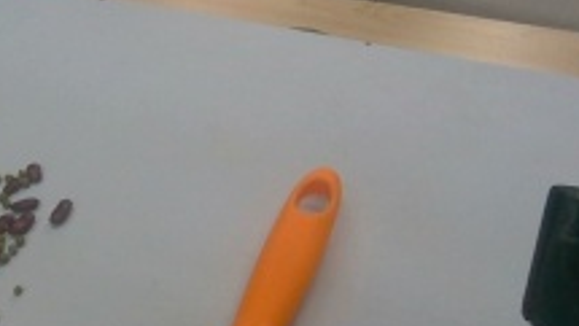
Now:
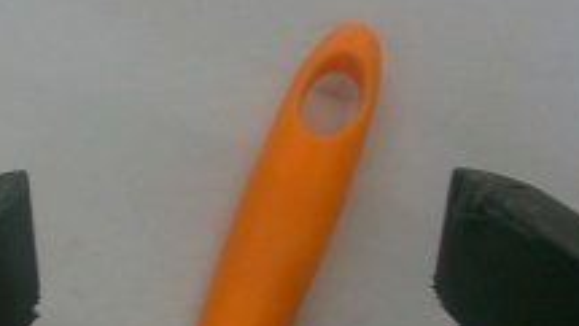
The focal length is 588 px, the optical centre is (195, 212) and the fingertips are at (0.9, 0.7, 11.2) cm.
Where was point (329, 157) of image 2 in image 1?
[315, 225]
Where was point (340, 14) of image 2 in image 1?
[316, 163]
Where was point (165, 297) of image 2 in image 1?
[214, 309]
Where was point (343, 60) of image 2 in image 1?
[319, 182]
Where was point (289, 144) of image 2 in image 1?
[290, 220]
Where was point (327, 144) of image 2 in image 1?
[313, 219]
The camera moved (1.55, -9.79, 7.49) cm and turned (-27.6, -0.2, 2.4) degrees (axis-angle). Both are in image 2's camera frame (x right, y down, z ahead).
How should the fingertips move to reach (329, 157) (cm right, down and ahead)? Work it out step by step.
Same point in image 1: (315, 225)
Lens distortion: small
With the camera's turn undone = (315, 225) rotated by (27.6, 0.2, -2.4) degrees = (325, -85)
Disparity in y = -85 - 157 = -242 px
Pixels from centre = -85 - 212 = -297 px
Depth = (focal length × move down - pixels from centre × move ahead) / disparity = (588 × (-9.79) - (-297) × 7.49) / (-242) = (-5756.52 - (-2224.53)) / (-242) = -3531.99 / (-242) = 14.6 cm
Right of the camera = (x - centre x) × depth / focal length = (329 - 195) × 14.6 / 588 = 3.3 cm
Down from the camera = (y - centre y) × depth / focal length = (157 - 212) × 14.6 / 588 = -1.4 cm
From the fingertips = (right, down, depth) - fingertips = (3.3, -1.4, 14.6) - (0.9, 0.7, 11.2) = (2.4, -2.1, 3.4) cm
Between the fingers? no
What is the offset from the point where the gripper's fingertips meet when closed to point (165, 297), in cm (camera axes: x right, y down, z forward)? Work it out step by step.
Same point in image 1: (214, 309)
Lens distortion: small
With the camera's turn undone = (214, 309) rotated by (27.6, 0.2, -2.4) degrees = (215, 17)
Disparity in y = 17 - 297 = -280 px
Pixels from centre = 17 - 212 = -195 px
Depth = (focal length × move down - pixels from centre × move ahead) / disparity = (588 × (-9.79) - (-195) × 7.49) / (-280) = (-5756.52 - (-1460.55)) / (-280) = -4295.97 / (-280) = 15.3 cm
Right of the camera = (x - centre x) × depth / focal length = (165 - 195) × 15.3 / 588 = -0.8 cm
Down from the camera = (y - centre y) × depth / focal length = (297 - 212) × 15.3 / 588 = 2.2 cm
From the fingertips = (right, down, depth) - fingertips = (-0.8, 2.2, 15.3) - (0.9, 0.7, 11.2) = (-1.7, 1.5, 4.1) cm
Between the fingers? no
